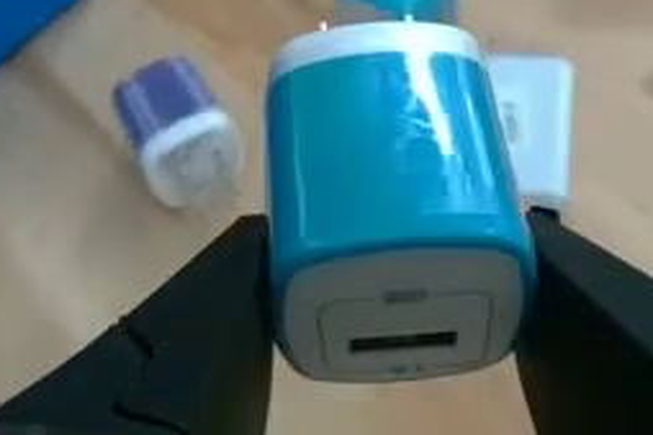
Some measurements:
Which half of the photo would a careless crop have to discard to lose the purple-topped block @ (160, 96), left or right?
left
Does the teal charger block @ (399, 227) fail to be nearer the lens than the purple-topped block @ (160, 96)?
no
If the camera were level and pointing due north, would the purple-topped block @ (160, 96) be toward the east or west?
west
If the items were numbered upward starting from the bottom of the picture, which of the purple-topped block @ (160, 96) or the teal charger block @ (399, 227) gets the smaller number?
the teal charger block
